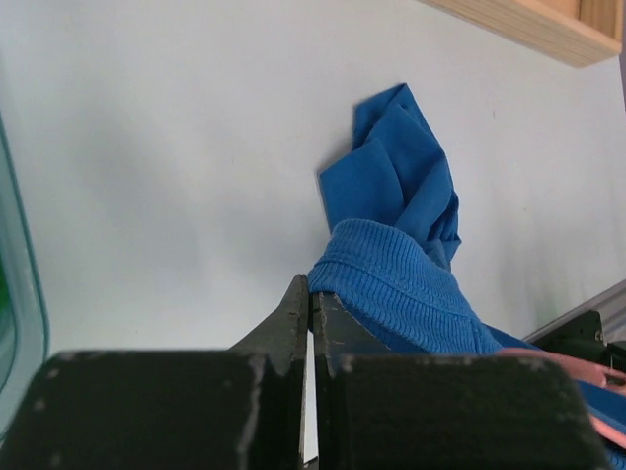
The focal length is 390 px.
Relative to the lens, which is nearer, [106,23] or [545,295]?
[106,23]

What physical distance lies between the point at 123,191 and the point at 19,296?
0.334 ft

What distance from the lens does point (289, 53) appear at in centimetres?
35.4

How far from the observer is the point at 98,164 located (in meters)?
0.289

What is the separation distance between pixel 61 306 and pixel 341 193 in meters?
0.245

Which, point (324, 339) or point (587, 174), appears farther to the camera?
point (587, 174)

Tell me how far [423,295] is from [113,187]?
0.807 ft

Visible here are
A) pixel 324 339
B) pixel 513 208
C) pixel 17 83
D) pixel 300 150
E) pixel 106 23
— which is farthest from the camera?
pixel 513 208

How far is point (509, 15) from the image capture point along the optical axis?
43.4 centimetres

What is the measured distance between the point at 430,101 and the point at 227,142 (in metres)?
0.235

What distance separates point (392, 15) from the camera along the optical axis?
404mm

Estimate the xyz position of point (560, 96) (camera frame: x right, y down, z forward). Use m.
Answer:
(0.342, -0.192, 0.528)

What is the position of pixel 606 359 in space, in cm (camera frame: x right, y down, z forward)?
(34.6, 14.7, 44.7)

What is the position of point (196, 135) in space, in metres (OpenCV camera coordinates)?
(-0.096, -0.082, 0.320)

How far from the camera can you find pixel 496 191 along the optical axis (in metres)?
0.472

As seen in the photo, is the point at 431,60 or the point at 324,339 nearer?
the point at 324,339

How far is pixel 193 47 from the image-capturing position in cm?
31.8

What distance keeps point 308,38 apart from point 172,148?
0.548ft

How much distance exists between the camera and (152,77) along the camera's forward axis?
305 millimetres

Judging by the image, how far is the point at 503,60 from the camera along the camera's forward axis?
477mm

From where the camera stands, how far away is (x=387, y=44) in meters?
0.402

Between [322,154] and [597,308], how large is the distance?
50.1 centimetres

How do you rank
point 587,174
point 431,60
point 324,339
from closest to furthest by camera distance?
point 324,339
point 431,60
point 587,174
